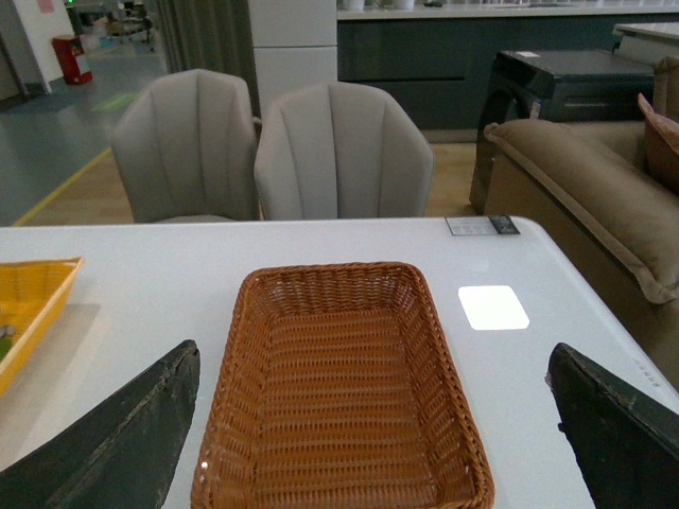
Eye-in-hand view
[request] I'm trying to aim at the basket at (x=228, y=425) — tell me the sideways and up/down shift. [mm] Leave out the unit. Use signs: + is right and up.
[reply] -112, -262
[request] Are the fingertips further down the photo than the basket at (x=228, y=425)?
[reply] no
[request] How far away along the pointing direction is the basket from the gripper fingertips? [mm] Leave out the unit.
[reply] 186
